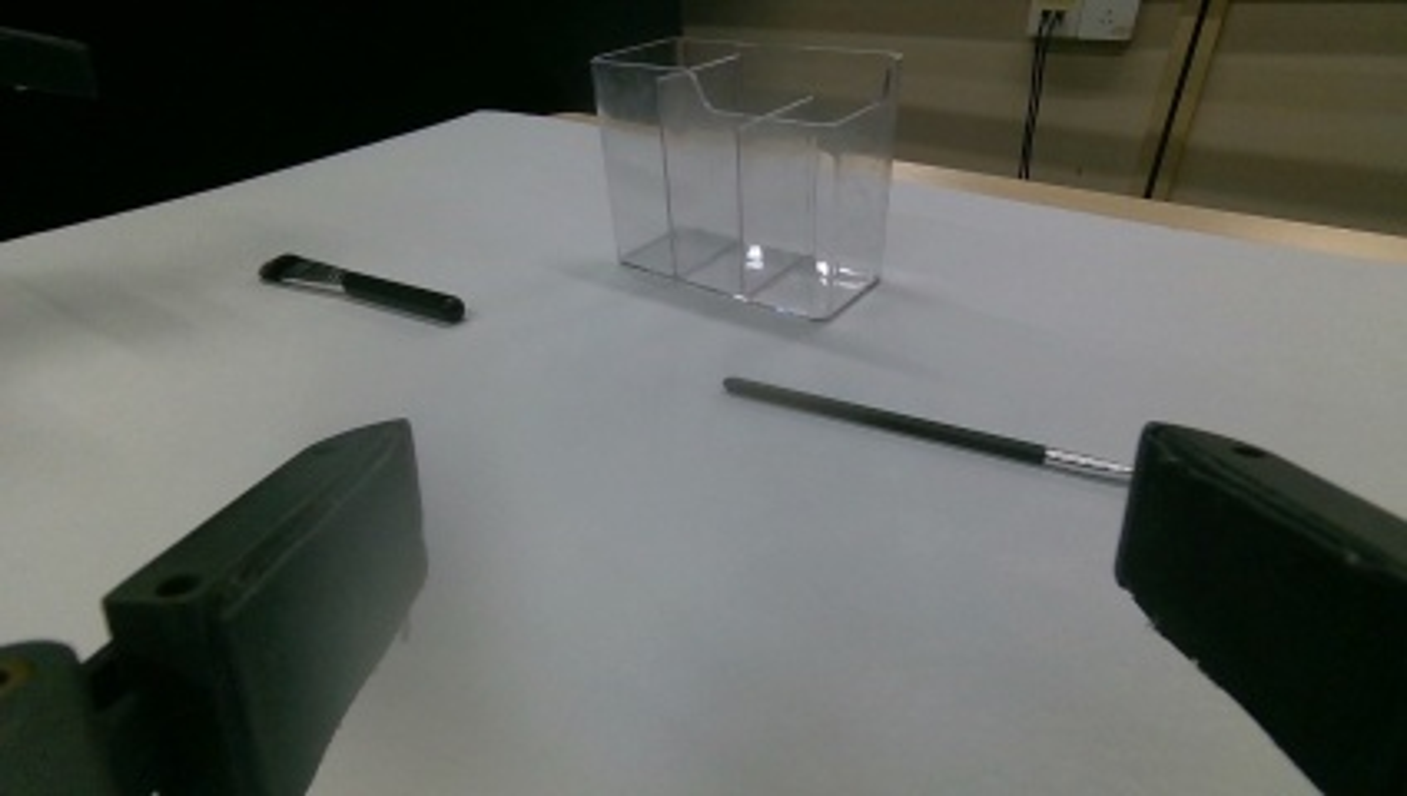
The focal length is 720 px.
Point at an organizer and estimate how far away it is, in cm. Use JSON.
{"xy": [748, 174], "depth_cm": 29.6}
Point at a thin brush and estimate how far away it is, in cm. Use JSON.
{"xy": [930, 436], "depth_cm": 24.4}
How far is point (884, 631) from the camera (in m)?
0.182
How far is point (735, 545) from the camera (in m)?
0.210
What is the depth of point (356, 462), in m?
0.076
